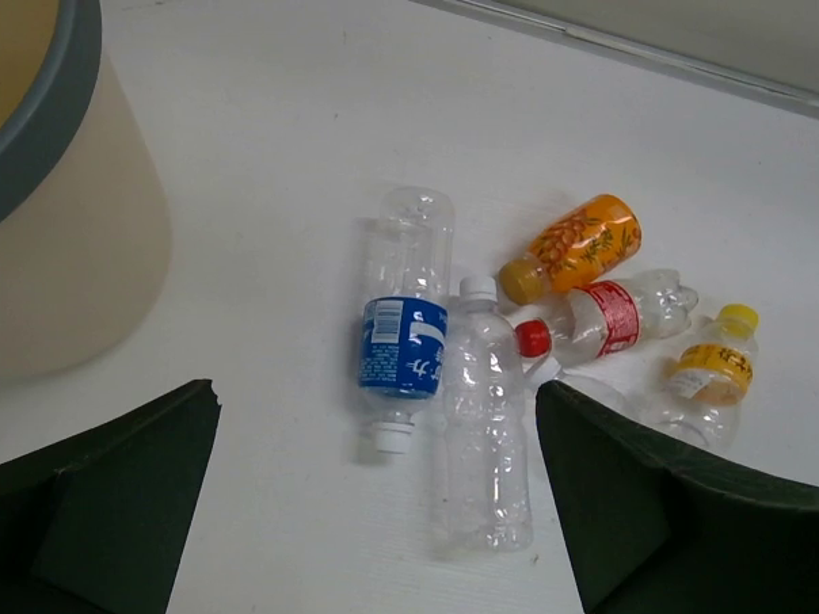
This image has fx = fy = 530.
Q: Going by the picture, should the yellow-capped bottle at [694, 410] be shifted left or right to make it less off-centre?
A: Left.
Q: Would pulling the orange bottle at [595, 236] to the right bring it closer to the centre of the photo?
A: No.
Q: If the white-capped bottle at [411, 233] and the yellow-capped bottle at [694, 410] traded places, would the white-capped bottle at [411, 233] end up to the left or right of the yellow-capped bottle at [694, 410]?
A: Right.
Q: In a vertically flipped version of this photo, is the orange bottle at [595, 236] on the left or right?
A: Right.
